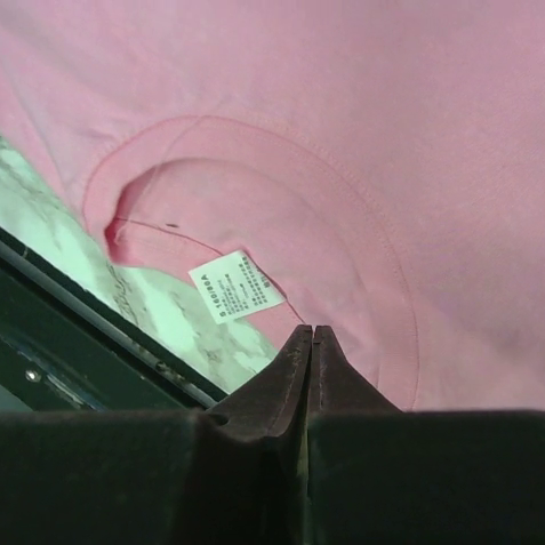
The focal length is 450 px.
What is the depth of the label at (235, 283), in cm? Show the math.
Physical span: about 3.1 cm
Opposite edges: (223, 256), (250, 315)
Span in the image = sqrt((250 - 223)^2 + (315 - 256)^2) = 65 px
Distance = focal length * physical span / span in the image = 450 * 3.1 / 65 = 21.5 cm
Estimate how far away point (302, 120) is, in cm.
17.1
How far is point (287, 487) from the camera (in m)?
0.061
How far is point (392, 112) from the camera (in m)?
0.157
